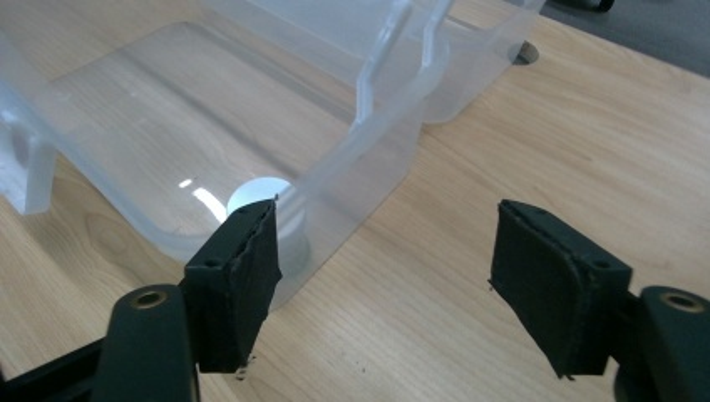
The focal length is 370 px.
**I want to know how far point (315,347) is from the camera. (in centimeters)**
20cm

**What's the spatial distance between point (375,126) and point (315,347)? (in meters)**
0.13m

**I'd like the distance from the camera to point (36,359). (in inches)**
8in

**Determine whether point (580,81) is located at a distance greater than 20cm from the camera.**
yep

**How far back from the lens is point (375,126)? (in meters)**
0.17m

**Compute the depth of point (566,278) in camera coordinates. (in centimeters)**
7cm

